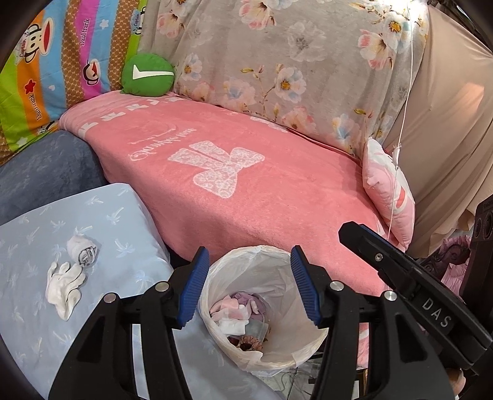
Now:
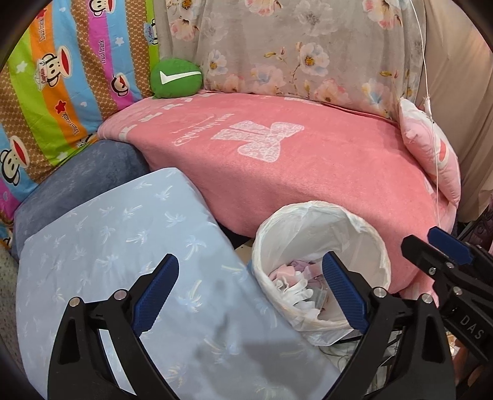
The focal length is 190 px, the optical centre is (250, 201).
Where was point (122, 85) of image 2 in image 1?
[94, 73]
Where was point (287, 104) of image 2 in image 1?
[251, 126]
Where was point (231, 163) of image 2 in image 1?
[184, 193]
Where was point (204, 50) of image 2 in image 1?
[183, 51]
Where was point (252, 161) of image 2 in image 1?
[206, 194]
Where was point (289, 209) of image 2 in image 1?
[238, 253]
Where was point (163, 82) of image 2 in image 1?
[134, 77]
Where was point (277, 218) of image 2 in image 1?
[225, 261]
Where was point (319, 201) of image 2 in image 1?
[269, 245]
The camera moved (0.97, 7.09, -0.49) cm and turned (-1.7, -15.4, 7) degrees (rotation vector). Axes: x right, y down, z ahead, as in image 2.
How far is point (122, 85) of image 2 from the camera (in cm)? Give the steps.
In image 1: (94, 73)
Lens distortion: too large to triangulate
Depth ≈ 74.3 cm
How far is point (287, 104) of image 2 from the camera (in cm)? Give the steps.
In image 1: (251, 126)
Lens distortion: too large to triangulate
Depth ≈ 78.3 cm
